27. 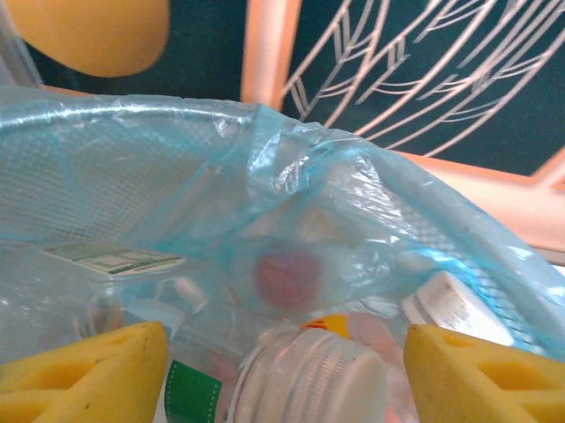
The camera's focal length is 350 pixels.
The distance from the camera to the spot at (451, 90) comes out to 331 mm.
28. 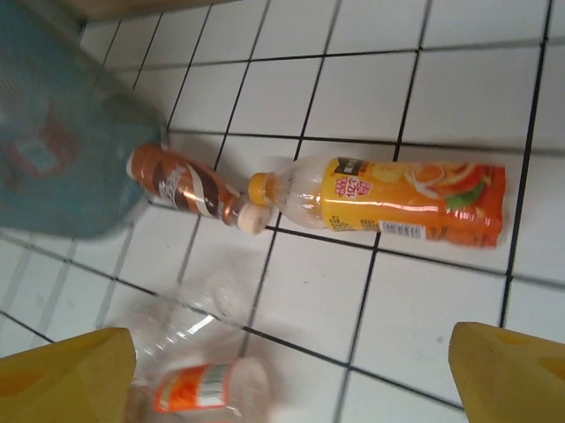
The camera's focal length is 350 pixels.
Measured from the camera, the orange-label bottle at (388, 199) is 249 mm away.
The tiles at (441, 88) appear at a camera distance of 316 mm.
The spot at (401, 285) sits 284 mm from the camera.
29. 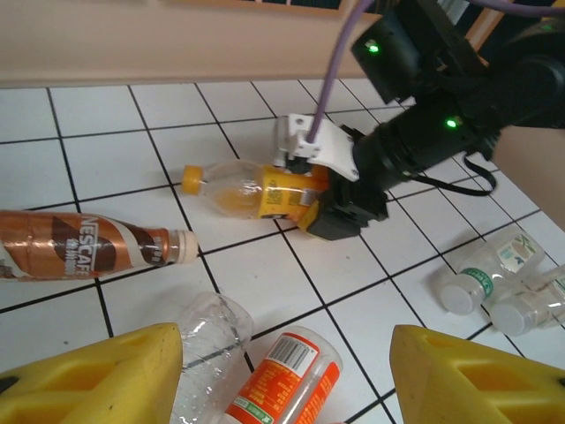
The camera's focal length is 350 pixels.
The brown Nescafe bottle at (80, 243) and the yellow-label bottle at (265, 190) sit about 172 mm from each other.
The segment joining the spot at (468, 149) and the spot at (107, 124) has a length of 411 mm.
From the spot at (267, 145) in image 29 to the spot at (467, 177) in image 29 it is 364 mm.
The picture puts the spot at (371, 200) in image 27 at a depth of 140 mm.
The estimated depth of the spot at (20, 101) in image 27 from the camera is 137 mm.
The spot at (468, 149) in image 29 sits 278 mm from the camera.
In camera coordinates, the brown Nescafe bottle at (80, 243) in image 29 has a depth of 281 mm.
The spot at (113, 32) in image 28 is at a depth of 588 mm.
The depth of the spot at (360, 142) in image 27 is 144 mm.
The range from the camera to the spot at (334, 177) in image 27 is 144 mm.
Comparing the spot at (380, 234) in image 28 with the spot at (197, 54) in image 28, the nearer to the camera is the spot at (380, 234) in image 28.
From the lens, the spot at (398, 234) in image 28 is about 264 mm away.
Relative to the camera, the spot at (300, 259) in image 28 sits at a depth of 329 mm.
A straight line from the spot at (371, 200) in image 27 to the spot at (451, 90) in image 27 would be 255 mm long.
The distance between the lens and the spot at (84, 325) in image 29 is 292 mm.
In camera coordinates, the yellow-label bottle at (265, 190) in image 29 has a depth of 355 mm.
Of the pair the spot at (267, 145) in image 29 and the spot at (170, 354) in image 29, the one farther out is the spot at (267, 145) in image 29.
